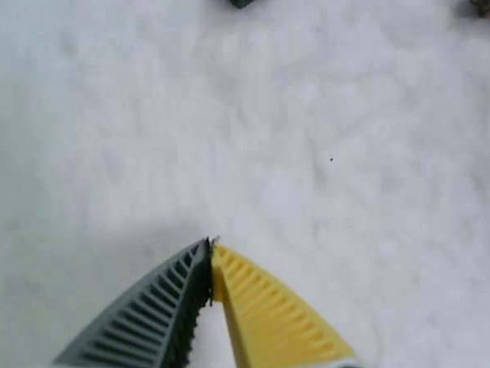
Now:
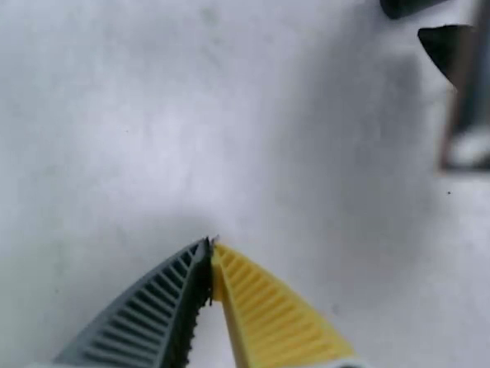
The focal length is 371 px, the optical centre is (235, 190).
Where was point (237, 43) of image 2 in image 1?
[101, 66]
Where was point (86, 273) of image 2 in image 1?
[2, 330]
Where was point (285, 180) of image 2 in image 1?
[177, 187]
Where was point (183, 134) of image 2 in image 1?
[68, 168]
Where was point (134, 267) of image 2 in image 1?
[48, 312]
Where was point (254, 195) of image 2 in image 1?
[150, 210]
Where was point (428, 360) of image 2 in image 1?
[352, 324]
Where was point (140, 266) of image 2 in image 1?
[54, 309]
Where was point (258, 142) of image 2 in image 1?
[143, 157]
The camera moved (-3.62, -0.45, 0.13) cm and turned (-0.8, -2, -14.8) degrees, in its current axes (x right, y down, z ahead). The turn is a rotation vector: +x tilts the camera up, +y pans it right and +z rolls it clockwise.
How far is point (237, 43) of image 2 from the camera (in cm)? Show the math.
In image 1: (101, 66)
Lens distortion: small
Corrected for the turn = (101, 66) rotated by (0.8, 2, 14.8) degrees = (151, 33)
Disparity in x = 151 - 237 = -86 px
Pixels from centre = 151 - 235 = -84 px
Depth = (focal length × move right - pixels from centre × move ahead) / disparity = (371 × (-3.62) - (-84) × 0.13) / (-86) = (-1343.02 - (-10.92)) / (-86) = -1332.1 / (-86) = 15.5 cm
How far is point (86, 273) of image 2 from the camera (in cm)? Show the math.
In image 1: (2, 330)
Lens distortion: small
Corrected for the turn = (2, 330) rotated by (0.8, 2, 14.8) degrees = (-6, 260)
Disparity in x = -6 - 86 = -92 px
Pixels from centre = -6 - 235 = -241 px
Depth = (focal length × move right - pixels from centre × move ahead) / disparity = (371 × (-3.62) - (-241) × 0.13) / (-92) = (-1343.02 - (-31.33)) / (-92) = -1311.69 / (-92) = 14.3 cm
